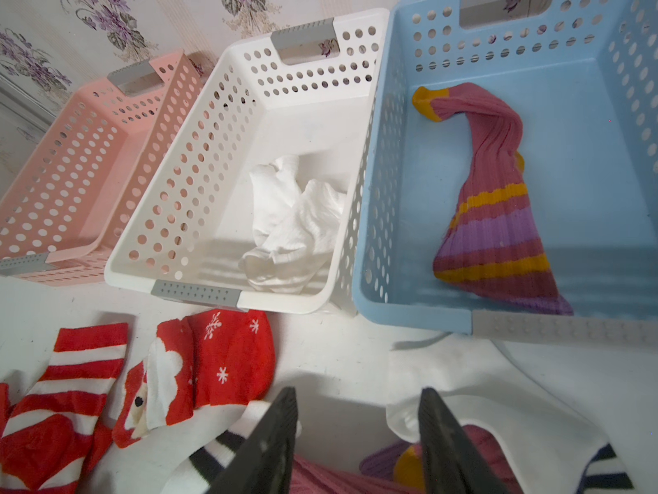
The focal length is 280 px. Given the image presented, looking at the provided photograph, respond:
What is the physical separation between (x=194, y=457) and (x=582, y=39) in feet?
1.556

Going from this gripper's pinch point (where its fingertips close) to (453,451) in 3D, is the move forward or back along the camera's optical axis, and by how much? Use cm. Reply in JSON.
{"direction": "back", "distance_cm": 3.1}

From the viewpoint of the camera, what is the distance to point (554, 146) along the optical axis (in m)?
0.238

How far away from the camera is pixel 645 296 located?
6.76 inches

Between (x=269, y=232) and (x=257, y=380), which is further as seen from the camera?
(x=269, y=232)

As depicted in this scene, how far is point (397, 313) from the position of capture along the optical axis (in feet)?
0.488

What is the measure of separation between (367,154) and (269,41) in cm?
22.6

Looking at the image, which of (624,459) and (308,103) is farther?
(308,103)

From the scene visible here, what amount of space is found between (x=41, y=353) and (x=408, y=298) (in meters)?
0.438

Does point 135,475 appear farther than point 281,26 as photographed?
No

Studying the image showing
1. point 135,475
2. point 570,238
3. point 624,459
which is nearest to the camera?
point 624,459

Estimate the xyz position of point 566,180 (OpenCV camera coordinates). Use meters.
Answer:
(0.207, -0.054, 0.222)

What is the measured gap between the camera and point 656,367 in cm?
15.8

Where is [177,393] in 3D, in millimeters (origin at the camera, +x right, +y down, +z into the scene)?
(-128, 117, 250)

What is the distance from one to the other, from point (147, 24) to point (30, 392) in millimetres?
446

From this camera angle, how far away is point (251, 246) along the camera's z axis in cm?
31.3

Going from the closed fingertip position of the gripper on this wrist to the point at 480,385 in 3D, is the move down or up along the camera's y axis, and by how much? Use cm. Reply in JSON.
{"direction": "down", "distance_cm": 4.1}

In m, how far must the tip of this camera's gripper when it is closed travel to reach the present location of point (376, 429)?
0.133

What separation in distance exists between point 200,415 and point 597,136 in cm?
42.4

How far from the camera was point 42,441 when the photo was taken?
10.40 inches

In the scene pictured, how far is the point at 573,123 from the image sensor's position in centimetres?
24.0

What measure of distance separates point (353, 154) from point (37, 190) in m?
0.425

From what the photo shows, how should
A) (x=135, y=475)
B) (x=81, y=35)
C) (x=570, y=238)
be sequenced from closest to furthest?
(x=570, y=238) → (x=135, y=475) → (x=81, y=35)

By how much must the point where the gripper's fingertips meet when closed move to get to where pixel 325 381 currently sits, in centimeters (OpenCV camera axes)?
(-1.0, 5.3, 13.4)

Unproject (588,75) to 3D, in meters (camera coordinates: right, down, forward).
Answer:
(0.260, -0.160, 0.254)

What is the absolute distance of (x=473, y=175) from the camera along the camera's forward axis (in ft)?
0.725

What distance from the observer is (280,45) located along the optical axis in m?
0.335
